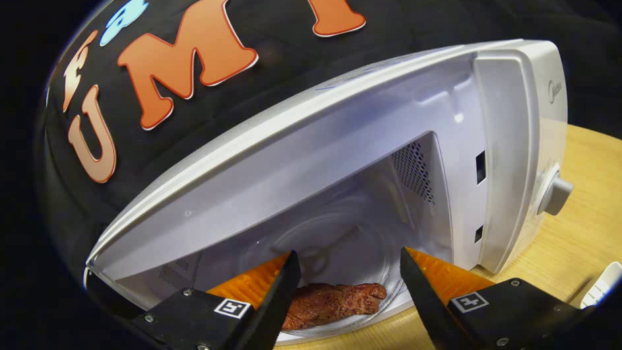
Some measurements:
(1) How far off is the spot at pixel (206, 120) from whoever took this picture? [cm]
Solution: 48.5 centimetres
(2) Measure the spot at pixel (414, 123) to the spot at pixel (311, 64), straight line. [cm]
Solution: 51.6 centimetres
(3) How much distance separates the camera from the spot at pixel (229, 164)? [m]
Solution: 0.071 metres
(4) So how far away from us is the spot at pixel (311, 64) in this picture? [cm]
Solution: 48.6 centimetres
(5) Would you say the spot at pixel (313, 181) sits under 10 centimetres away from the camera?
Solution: yep
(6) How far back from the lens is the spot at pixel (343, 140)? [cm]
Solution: 7.3 centimetres
